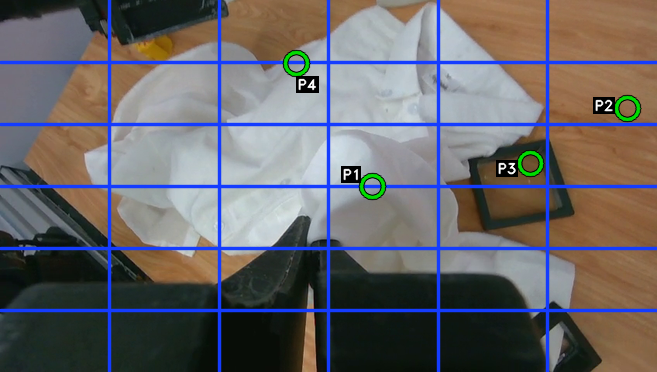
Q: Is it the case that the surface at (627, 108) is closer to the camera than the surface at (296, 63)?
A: yep
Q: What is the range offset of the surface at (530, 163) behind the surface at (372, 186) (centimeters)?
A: Depth-wise, the surface at (530, 163) exceeds the surface at (372, 186) by 17.2 cm.
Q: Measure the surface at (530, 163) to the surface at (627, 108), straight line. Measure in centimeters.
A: The distance separating the surface at (530, 163) and the surface at (627, 108) is roughly 8.9 cm.
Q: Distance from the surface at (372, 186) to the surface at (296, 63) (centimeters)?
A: The distance of the surface at (296, 63) from the surface at (372, 186) is about 29.6 cm.
